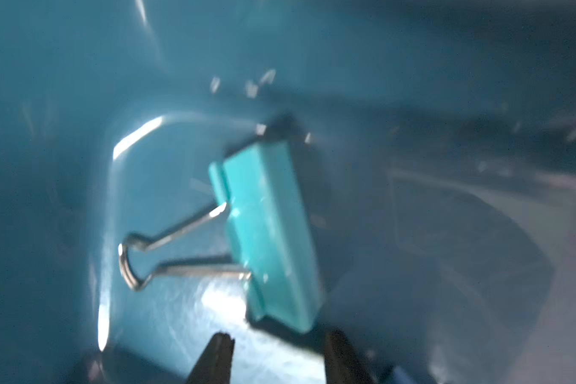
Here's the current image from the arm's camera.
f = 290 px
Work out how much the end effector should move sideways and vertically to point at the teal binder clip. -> Left 0.6 cm, up 4.9 cm.
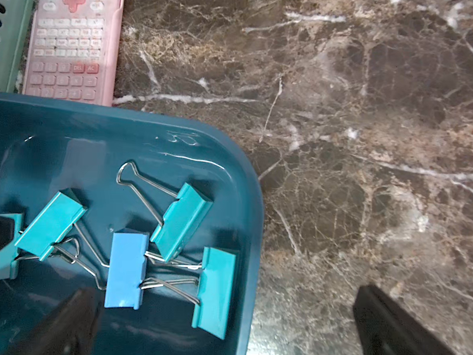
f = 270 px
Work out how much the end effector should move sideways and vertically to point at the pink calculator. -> Left 12.8 cm, up 8.0 cm.
